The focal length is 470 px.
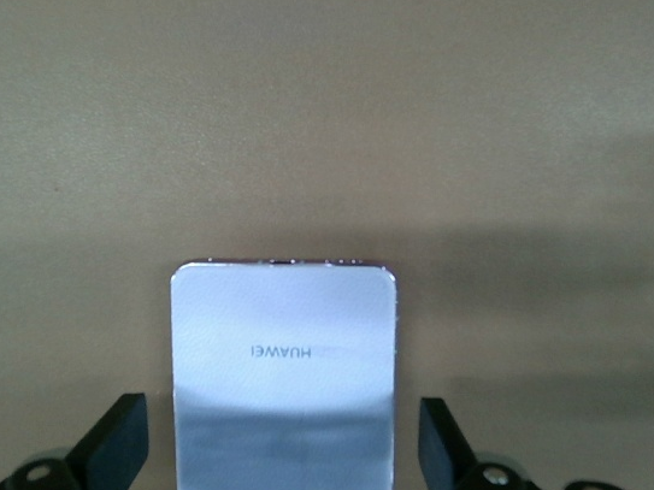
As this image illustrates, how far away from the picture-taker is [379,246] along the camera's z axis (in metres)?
0.168

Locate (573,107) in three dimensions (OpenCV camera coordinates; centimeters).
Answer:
(8.7, -4.9, 16.5)

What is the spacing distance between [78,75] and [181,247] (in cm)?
7.0

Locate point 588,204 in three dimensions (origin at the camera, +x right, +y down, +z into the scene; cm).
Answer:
(9.4, -1.5, 16.8)

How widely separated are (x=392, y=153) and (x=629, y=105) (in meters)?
0.086

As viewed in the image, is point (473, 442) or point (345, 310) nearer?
point (345, 310)

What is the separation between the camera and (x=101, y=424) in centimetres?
12.8

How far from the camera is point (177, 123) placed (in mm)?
162

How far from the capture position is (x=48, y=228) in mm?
164

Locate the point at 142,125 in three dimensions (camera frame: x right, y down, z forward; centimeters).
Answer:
(-6.5, -4.2, 16.2)

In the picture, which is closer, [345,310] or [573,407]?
[345,310]

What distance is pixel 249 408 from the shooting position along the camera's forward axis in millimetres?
156

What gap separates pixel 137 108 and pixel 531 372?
0.171 metres

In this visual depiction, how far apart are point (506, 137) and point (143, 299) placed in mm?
142

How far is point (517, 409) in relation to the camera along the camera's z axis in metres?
0.174

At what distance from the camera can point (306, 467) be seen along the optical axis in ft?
0.517

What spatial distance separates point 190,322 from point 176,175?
0.052 m

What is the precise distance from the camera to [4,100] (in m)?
0.160

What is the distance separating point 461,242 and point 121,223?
122mm

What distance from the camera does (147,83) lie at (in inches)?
6.34
